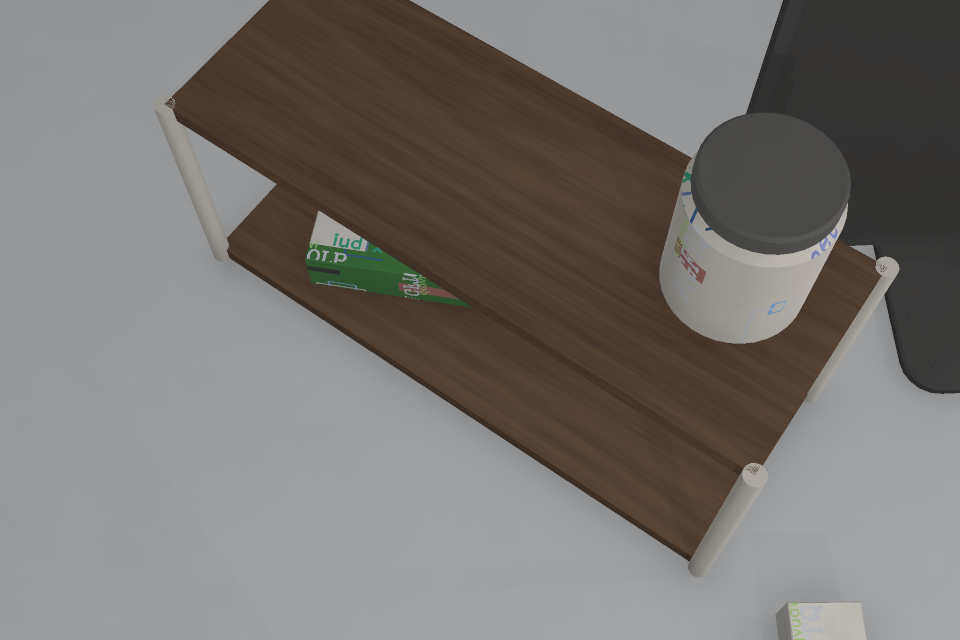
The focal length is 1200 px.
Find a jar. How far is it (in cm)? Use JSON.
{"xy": [753, 226], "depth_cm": 58.1}
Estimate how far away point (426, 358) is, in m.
0.871
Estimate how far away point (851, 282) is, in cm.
69.7
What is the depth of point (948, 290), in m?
0.898
